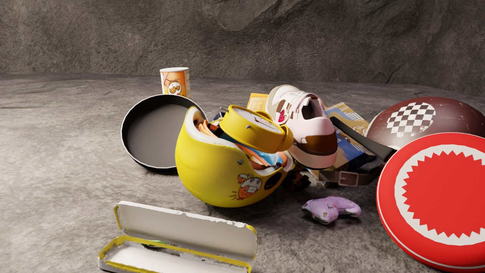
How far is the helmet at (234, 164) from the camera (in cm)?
66.7
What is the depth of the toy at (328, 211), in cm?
62.9
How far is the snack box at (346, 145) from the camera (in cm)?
83.6
